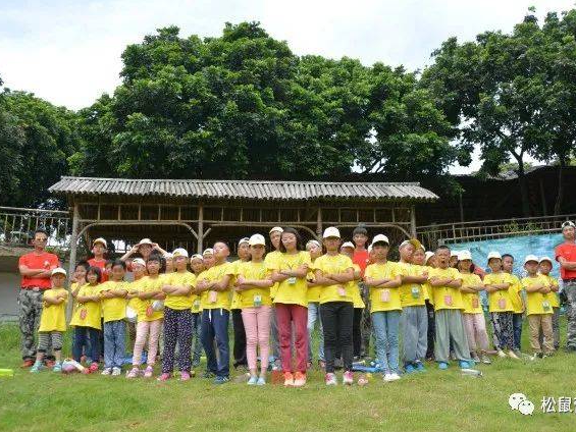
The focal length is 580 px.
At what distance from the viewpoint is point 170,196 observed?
13.3 metres

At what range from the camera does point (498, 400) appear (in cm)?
504

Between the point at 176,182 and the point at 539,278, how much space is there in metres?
8.87

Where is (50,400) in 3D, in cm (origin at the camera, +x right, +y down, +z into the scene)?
(-219, 171, 539)

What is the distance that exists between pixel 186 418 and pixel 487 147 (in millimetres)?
16837

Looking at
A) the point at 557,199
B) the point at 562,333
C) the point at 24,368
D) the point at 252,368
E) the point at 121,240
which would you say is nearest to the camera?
the point at 252,368

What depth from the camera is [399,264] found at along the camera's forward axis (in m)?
6.76

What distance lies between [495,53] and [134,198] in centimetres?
1291

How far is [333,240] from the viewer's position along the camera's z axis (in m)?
6.23

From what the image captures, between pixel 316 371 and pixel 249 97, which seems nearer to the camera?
pixel 316 371

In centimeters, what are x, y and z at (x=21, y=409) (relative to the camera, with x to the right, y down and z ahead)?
(-237, 172, 521)

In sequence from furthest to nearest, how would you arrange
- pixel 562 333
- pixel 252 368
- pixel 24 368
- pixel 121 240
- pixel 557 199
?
pixel 557 199
pixel 121 240
pixel 562 333
pixel 24 368
pixel 252 368

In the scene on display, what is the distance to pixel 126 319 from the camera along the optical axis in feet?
25.5

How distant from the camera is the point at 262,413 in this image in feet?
15.6

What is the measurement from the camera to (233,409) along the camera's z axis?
4.94 meters

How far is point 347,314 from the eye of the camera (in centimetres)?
608

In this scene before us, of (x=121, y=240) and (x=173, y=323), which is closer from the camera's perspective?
(x=173, y=323)

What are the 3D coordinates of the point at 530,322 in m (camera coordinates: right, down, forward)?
(3.39, 1.49, 8.00)

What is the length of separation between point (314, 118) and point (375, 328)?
1266 centimetres

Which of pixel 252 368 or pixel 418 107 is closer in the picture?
pixel 252 368

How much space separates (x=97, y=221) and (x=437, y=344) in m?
8.84

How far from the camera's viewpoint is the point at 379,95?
763 inches

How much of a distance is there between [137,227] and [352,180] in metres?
7.31
